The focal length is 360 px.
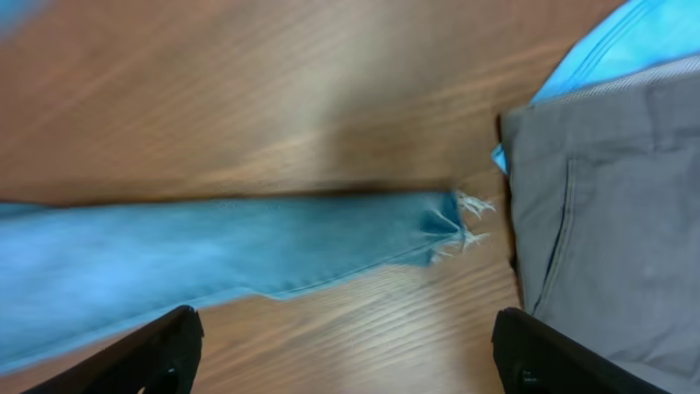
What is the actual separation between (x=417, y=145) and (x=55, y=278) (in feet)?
1.189

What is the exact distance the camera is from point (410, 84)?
28.0 centimetres

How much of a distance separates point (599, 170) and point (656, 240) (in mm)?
77

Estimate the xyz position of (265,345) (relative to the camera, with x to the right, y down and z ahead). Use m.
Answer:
(-0.081, 0.149, 0.353)

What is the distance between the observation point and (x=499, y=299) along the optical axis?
1.084 ft

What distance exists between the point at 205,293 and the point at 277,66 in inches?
8.52

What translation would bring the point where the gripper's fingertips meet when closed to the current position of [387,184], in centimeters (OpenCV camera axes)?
(3.5, -4.4, 20.8)

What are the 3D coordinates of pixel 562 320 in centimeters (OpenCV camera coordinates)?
(18.8, 10.9, 30.7)

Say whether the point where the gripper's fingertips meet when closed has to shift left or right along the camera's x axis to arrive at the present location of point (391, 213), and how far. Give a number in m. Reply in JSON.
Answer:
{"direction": "right", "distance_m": 0.038}

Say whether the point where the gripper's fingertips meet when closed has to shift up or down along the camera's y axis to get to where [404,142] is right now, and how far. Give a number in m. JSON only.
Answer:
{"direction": "up", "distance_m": 0.078}

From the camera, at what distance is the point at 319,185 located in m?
0.305

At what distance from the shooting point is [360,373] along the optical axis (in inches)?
14.11

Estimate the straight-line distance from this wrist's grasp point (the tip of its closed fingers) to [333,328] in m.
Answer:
0.268

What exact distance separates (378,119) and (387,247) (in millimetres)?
108

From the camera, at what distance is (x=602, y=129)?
270mm

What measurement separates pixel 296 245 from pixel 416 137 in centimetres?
13.7

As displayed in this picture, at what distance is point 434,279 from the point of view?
32.7cm

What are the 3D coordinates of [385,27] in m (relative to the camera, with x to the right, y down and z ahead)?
(0.030, -0.128, 0.269)

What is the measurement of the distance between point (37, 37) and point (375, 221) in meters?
0.309

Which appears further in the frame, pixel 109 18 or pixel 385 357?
pixel 385 357

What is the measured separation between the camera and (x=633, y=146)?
0.270 meters

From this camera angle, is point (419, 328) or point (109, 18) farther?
point (419, 328)

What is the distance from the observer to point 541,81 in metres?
0.276

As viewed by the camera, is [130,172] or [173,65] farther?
[130,172]

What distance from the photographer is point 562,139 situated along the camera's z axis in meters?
0.271
